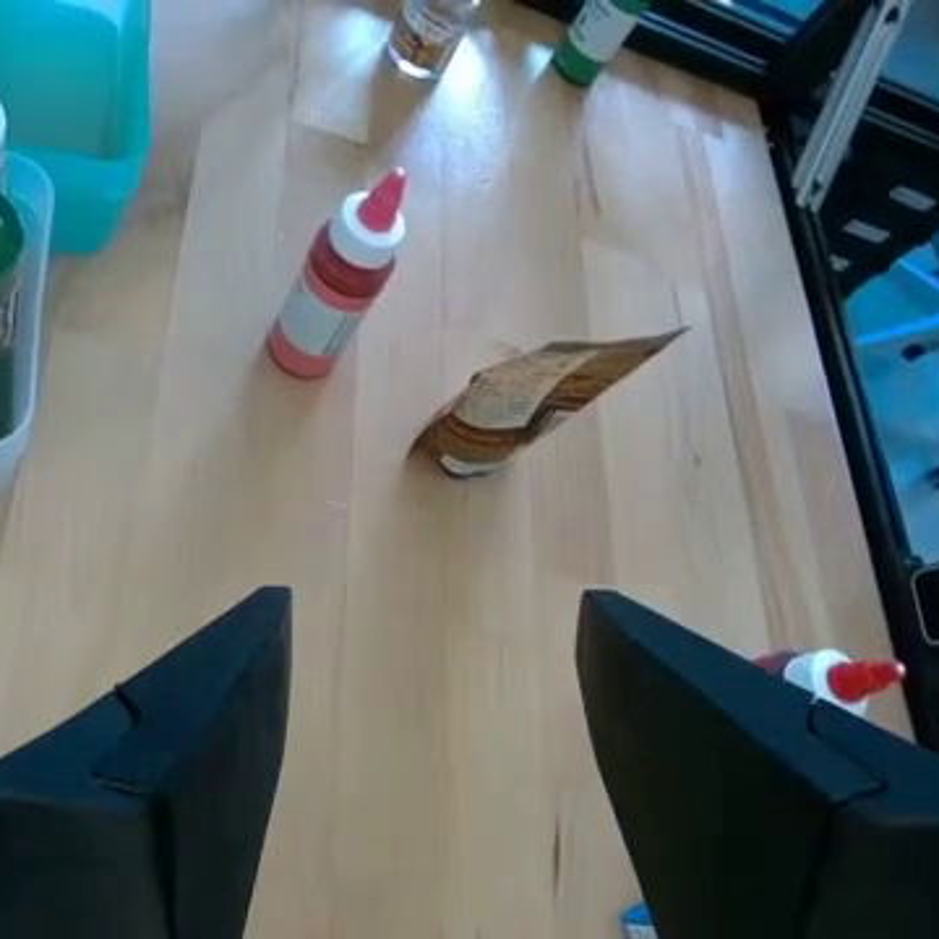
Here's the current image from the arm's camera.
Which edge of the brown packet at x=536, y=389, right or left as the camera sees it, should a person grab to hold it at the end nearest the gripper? left
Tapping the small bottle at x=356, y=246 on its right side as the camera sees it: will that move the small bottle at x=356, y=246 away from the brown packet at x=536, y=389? yes
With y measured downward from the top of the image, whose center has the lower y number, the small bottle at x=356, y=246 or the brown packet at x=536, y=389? the small bottle
